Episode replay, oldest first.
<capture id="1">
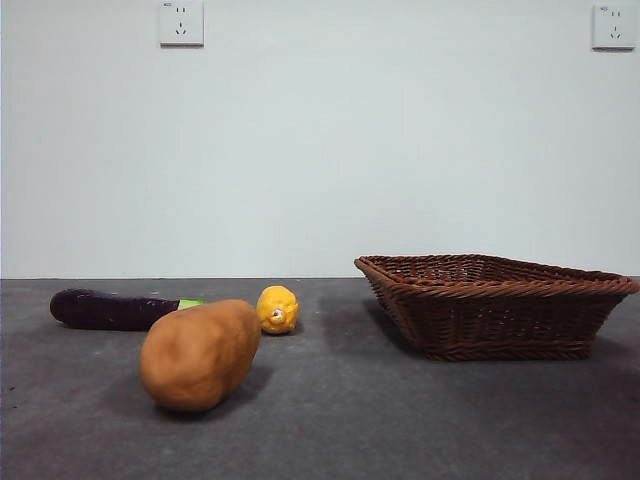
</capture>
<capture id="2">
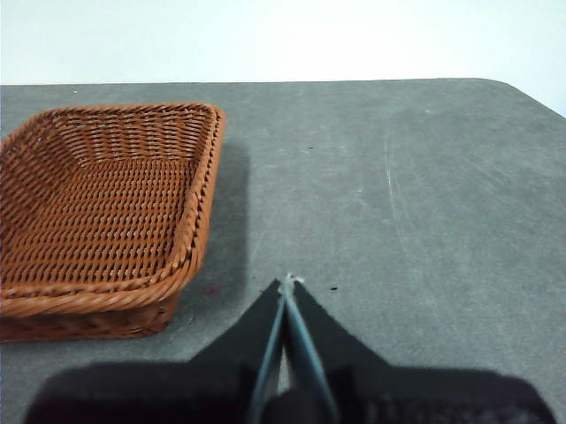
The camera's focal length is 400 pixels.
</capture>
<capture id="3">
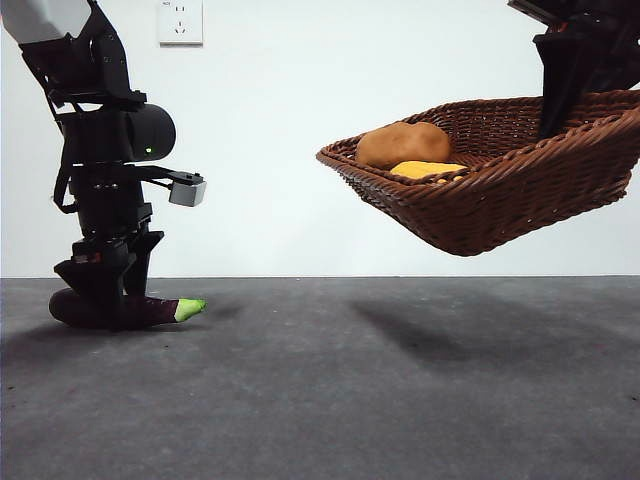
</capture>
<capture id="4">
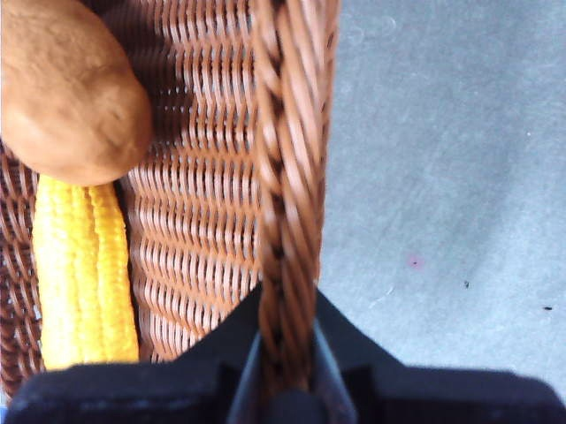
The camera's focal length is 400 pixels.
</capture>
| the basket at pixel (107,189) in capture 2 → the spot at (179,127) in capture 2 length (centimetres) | 10.0 |
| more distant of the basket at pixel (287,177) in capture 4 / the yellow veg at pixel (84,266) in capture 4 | yellow veg |
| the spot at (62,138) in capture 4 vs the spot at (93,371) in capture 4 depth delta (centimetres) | 9.4 |
